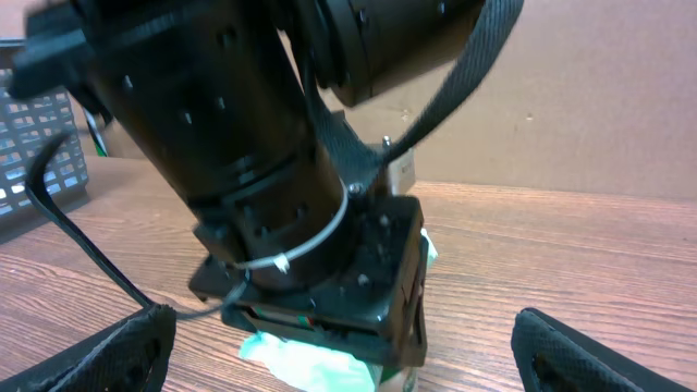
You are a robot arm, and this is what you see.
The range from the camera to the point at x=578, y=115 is 50.6 cm.
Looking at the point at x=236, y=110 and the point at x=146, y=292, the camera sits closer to the point at x=236, y=110.
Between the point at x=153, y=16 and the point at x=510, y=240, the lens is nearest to the point at x=153, y=16.
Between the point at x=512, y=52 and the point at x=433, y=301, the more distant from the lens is the point at x=512, y=52.
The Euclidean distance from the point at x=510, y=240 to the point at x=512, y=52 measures 26.9 cm.
